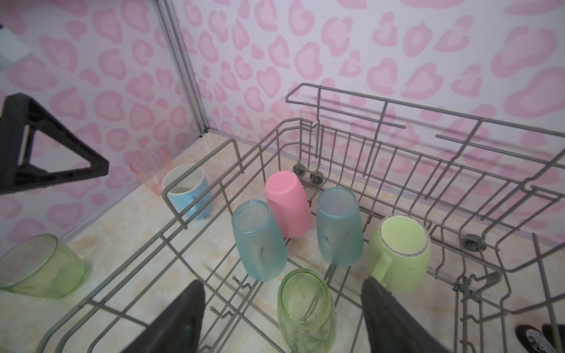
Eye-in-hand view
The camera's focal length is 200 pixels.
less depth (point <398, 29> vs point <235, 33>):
point <398, 29>
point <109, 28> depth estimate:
45.2 centimetres
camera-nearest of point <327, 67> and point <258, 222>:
point <258, 222>
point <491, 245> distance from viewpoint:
40.1 centimetres
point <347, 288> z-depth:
35.2 centimetres
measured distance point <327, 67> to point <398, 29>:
13.6 centimetres
